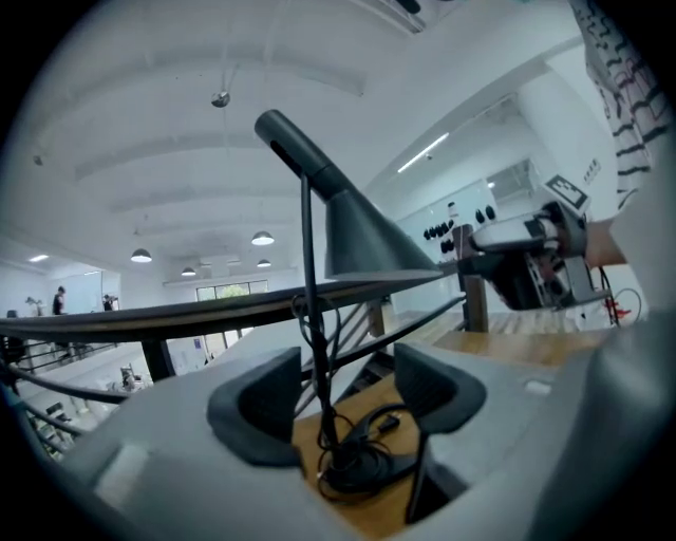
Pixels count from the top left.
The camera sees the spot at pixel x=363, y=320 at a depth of 243 cm.
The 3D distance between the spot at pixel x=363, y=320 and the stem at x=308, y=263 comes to 244 cm.
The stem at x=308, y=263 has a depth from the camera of 17 cm.
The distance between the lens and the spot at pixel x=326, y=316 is 220 cm.
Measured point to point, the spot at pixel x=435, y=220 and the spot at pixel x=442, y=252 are 76 cm apart.
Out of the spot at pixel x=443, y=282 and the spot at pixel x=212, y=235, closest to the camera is the spot at pixel x=443, y=282.
